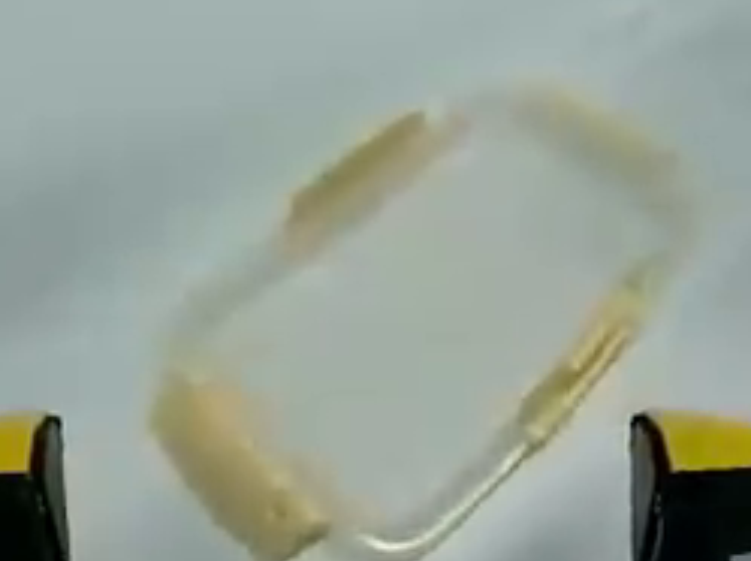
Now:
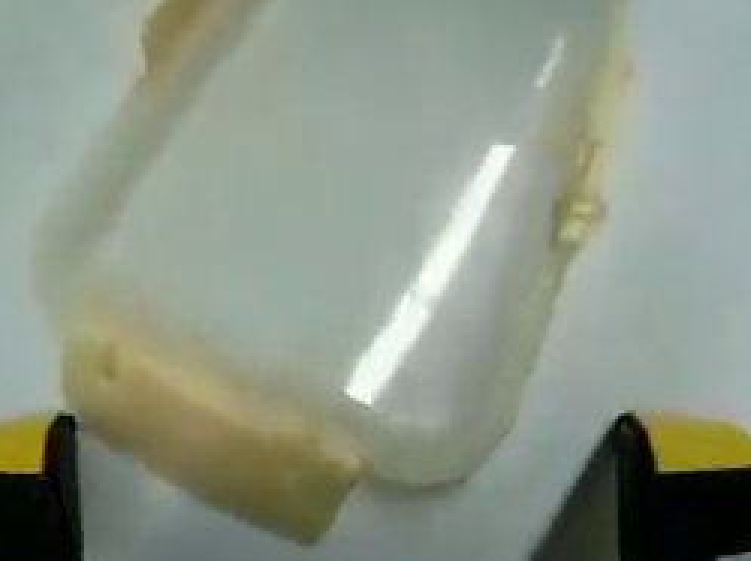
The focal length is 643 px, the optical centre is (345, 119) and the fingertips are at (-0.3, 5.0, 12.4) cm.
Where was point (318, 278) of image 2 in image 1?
[357, 397]
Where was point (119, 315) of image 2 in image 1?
[212, 377]
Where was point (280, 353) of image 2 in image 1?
[309, 436]
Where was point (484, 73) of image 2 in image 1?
[536, 299]
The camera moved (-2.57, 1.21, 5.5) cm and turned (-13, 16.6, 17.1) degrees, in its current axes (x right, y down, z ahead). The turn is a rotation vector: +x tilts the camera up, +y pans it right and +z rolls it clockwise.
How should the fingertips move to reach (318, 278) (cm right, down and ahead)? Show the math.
Same point in image 1: (357, 397)
Lens distortion: too large to triangulate
Depth by eye ≈ 13.6 cm
Right of the camera = (x - centre x) * depth / focal length = (318 - 345) * 13.6 / 643 = -0.6 cm
Down from the camera = (y - centre y) * depth / focal length = (278 - 119) * 13.6 / 643 = 3.4 cm
From the fingertips = (right, down, depth) - fingertips = (-0.6, 3.4, 13.6) - (-0.3, 5.0, 12.4) = (-0.3, -1.6, 1.2) cm
Would the fingertips close on that exact spot? maybe
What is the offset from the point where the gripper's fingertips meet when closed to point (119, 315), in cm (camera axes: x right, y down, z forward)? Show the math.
Same point in image 1: (212, 377)
Lens distortion: too large to triangulate
Depth by eye ≈ 13.1 cm
Right of the camera ≈ -5.0 cm
Down from the camera ≈ 4.3 cm
From the fingertips = (right, down, depth) - fingertips = (-5.0, 4.3, 13.1) - (-0.3, 5.0, 12.4) = (-4.7, -0.7, 0.7) cm
Would the fingertips close on that exact spot? maybe
